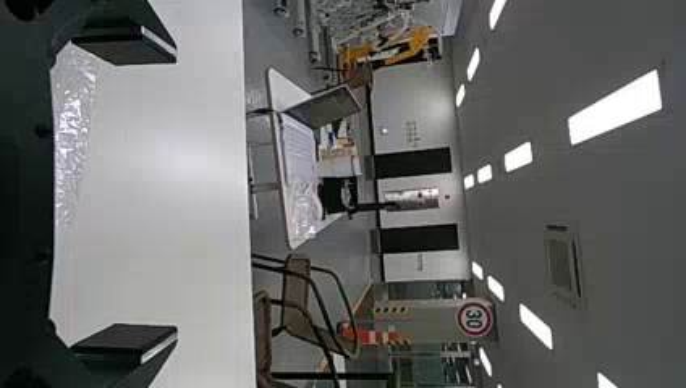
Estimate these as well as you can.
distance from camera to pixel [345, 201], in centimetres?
About 163.6 cm
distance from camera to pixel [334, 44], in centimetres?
About 553.3 cm
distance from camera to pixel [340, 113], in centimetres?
About 138.9 cm
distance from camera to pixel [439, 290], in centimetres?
About 938.5 cm
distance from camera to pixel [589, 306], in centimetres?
About 339.9 cm
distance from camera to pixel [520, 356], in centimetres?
About 578.9 cm
